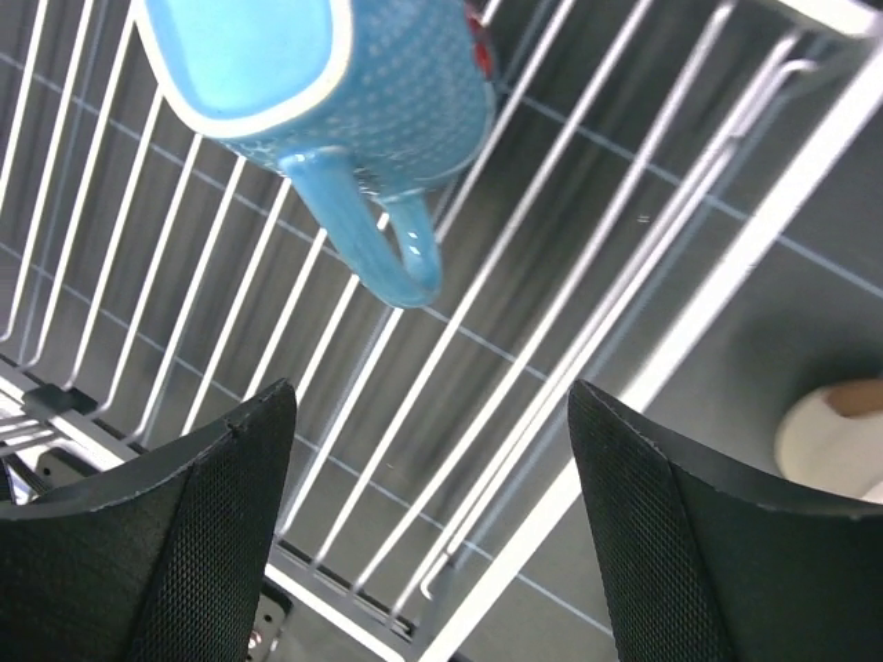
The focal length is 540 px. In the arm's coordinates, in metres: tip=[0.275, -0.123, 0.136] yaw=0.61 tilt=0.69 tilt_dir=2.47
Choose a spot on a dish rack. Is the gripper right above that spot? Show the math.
Dish rack: pixel (580, 276)
Spot straight below the gripper: (491, 316)
Error right in the picture: about 0.042 m
Error up in the picture: about 0.021 m
Picture right, in the arm's axes = (cos(yaw), sin(yaw)) = (cos(0.61), sin(0.61)) = (0.820, 0.573)
Picture up, in the arm's axes = (-sin(yaw), cos(yaw)) = (-0.573, 0.820)
Move = error right * picture right + error up * picture up = 0.042 * (0.820, 0.573) + 0.021 * (-0.573, 0.820) = (0.022, 0.041) m
Goal = tip + move = (0.275, -0.123) + (0.022, 0.041) = (0.297, -0.082) m
Length of the move = sqrt(0.022^2 + 0.041^2) = 0.047 m
Lined up (within 0.02 m)? 0.047 >= 0.02, so no
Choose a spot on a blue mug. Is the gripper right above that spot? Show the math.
Blue mug: pixel (331, 83)
Spot straight below the gripper: (491, 316)
Error right in the picture: about -0.017 m
Error up in the picture: about 0.077 m
Picture right, in the arm's axes = (cos(yaw), sin(yaw)) = (cos(0.61), sin(0.61)) = (0.820, 0.573)
Picture up, in the arm's axes = (-sin(yaw), cos(yaw)) = (-0.573, 0.820)
Move = error right * picture right + error up * picture up = -0.017 * (0.820, 0.573) + 0.077 * (-0.573, 0.820) = (-0.058, 0.053) m
Goal = tip + move = (0.275, -0.123) + (-0.058, 0.053) = (0.217, -0.070) m
Length of the move = sqrt((-0.058)^2 + 0.053^2) = 0.079 m
Lined up (within 0.02 m)? 0.079 >= 0.02, so no
